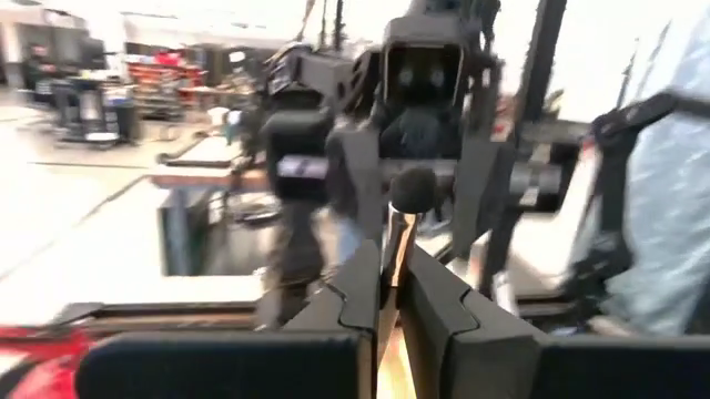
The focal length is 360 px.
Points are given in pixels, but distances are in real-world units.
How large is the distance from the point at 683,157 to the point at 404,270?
231.6 centimetres

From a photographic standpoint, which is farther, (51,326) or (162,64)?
(162,64)

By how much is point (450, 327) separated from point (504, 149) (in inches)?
6.42

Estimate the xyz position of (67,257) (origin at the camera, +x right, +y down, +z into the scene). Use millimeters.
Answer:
(-1894, 362, 2321)

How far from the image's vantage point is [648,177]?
188.2 centimetres

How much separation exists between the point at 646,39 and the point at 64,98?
19.735 feet

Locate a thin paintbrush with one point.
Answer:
(396, 227)

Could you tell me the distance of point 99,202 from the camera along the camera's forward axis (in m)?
3.237

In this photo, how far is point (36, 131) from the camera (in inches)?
186.49

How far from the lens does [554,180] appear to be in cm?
21.7

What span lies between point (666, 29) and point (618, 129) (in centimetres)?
190.4

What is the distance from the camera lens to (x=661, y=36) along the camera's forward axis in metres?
1.862

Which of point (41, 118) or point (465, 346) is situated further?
point (41, 118)

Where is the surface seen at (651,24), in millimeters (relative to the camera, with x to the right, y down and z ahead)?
(1592, -960, 1922)

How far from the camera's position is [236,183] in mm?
1562

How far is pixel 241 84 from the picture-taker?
488.5 centimetres

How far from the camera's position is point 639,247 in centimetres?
193.6

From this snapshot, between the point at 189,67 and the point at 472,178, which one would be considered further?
the point at 189,67
